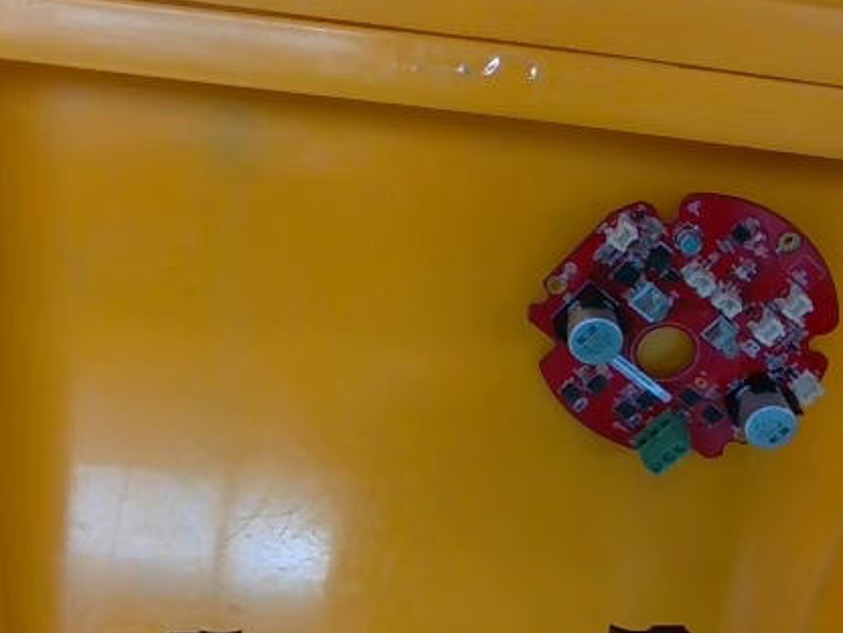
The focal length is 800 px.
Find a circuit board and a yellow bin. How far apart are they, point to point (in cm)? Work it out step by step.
Circuit board: at (744, 291), depth: about 24.0 cm
Yellow bin: at (284, 76), depth: about 17.0 cm
Offset across the image: about 13.4 cm
Depth offset = 24.0 - 17.0 = 7.0 cm
Straight-line distance = sqrt(offset across the image^2 + depth offset^2) = sqrt(13.4^2 + 7.0^2) = 15.1 cm
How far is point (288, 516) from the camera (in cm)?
28.1
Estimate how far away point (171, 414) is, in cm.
26.7
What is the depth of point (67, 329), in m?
0.257
